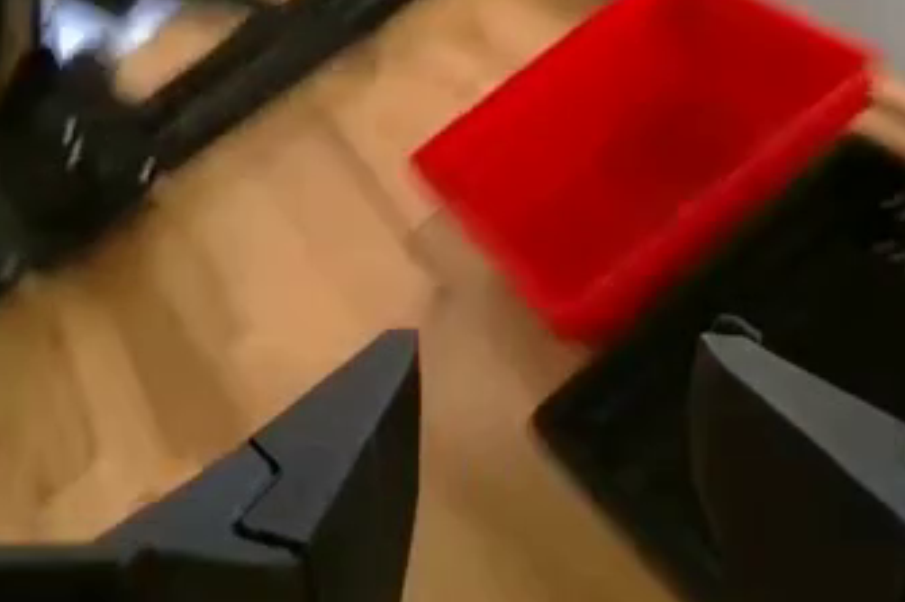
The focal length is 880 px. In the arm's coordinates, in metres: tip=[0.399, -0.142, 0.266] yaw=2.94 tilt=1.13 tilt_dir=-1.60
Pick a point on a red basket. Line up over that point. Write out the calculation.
Red basket: pixel (682, 103)
Where the gripper would land: below the image
Offset right in the image ≈ 0.017 m
Offset up in the image ≈ 0.287 m
Image right, in the arm's axes = (cos(yaw), sin(yaw)) = (cos(2.94), sin(2.94)) = (-0.980, 0.200)
Image up, in the arm's axes = (-sin(yaw), cos(yaw)) = (-0.200, -0.980)
Move = offset right · image right + offset up · image up = 0.017 · (-0.980, 0.200) + 0.287 · (-0.200, -0.980) = (-0.074, -0.278) m
Goal = tip + move = (0.399, -0.142) + (-0.074, -0.278) = (0.325, -0.420) m
Length of the move = √((-0.074)² + (-0.278)²) = 0.288 m
Lined up before the move (within 0.02 m)? 0.288 ≥ 0.02, so no
